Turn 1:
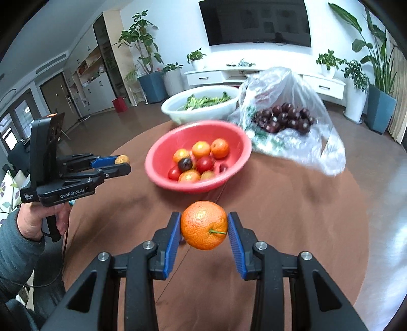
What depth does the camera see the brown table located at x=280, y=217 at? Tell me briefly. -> About 21.1 cm.
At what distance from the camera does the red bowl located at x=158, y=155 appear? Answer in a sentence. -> That's 30.1 cm.
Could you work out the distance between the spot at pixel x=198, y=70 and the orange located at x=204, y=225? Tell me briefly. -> Close to 222.1 cm.
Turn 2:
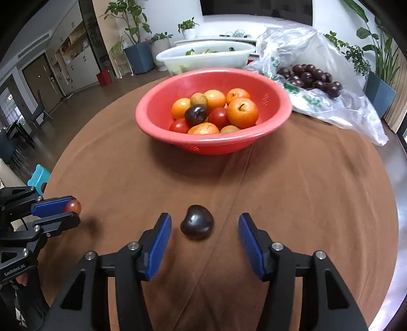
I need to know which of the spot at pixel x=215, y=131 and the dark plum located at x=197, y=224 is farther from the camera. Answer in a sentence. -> The spot at pixel x=215, y=131 is the more distant one.
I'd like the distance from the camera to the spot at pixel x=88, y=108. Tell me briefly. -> 166.7 cm.
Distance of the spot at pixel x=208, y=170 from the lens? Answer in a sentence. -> The camera is 17.6 cm from the spot at pixel x=208, y=170.
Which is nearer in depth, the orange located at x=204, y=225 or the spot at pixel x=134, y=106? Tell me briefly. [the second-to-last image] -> the orange located at x=204, y=225
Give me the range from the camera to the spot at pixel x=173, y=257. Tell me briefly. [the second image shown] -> Estimated at 12.6 cm.
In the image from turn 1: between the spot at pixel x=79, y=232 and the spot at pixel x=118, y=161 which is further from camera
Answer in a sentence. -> The spot at pixel x=79, y=232 lies farther out.
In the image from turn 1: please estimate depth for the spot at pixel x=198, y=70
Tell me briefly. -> Somewhere near 175.9 cm.
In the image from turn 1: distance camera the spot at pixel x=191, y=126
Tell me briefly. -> 33.9 cm.
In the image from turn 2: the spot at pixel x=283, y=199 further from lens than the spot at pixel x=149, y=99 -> no
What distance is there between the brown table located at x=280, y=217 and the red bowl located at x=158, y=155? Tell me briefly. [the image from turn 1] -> Straight line: 24.9 cm.
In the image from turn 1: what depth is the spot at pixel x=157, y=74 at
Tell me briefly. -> About 197.7 cm.
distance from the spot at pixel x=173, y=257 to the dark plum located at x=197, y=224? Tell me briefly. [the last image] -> About 4.1 cm, straight-line.
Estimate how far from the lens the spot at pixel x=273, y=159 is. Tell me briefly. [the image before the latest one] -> Approximately 29.8 cm.
